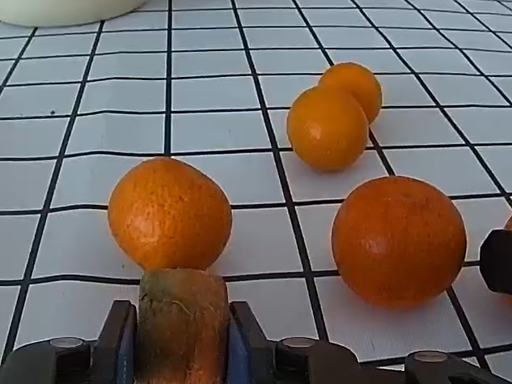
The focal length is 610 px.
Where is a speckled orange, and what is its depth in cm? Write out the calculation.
Position in the image: (170, 216)
Edges: (108, 214), (230, 212)
Span in the image = sqrt((230 - 108)**2 + (214 - 212)**2) = 122 px
Physical span ~ 3.8 cm
Depth = focal length * physical span / span in the image = 610 * 3.8 / 122 = 19.0 cm
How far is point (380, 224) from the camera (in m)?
0.17
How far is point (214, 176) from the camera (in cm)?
25.1
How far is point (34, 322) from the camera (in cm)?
18.3
